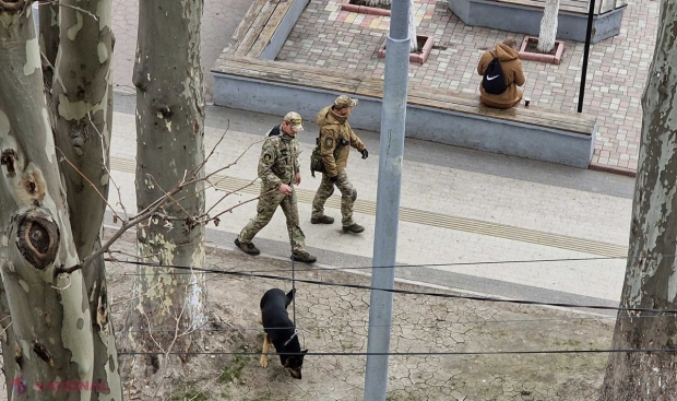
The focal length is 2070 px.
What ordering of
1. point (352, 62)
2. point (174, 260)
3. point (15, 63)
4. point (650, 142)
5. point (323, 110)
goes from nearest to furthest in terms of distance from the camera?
point (15, 63) < point (650, 142) < point (174, 260) < point (323, 110) < point (352, 62)

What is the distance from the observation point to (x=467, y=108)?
24.9 meters

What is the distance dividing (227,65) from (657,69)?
12.0 m

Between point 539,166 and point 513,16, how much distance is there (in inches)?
229

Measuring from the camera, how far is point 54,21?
450 inches

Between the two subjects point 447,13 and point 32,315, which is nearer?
point 32,315

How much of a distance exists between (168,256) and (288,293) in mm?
1462

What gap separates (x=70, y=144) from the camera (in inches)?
421

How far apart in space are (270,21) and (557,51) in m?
4.08

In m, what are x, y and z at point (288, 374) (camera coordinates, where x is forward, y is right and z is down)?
(18.20, -0.44, 1.53)

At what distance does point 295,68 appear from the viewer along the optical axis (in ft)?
85.2

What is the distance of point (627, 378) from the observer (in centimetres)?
1647

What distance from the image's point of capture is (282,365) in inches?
719

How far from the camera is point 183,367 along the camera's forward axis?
58.9 ft

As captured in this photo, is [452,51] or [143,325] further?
[452,51]

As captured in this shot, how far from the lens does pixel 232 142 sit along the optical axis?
2523 centimetres

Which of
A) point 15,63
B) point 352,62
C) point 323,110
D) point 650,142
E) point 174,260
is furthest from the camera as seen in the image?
point 352,62

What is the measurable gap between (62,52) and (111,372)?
2.01 m

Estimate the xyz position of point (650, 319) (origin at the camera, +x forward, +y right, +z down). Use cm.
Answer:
(1584, 239, 91)

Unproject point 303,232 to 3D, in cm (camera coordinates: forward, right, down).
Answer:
(2172, -37, 33)

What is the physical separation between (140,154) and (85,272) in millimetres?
5773

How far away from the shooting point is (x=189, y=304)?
722 inches
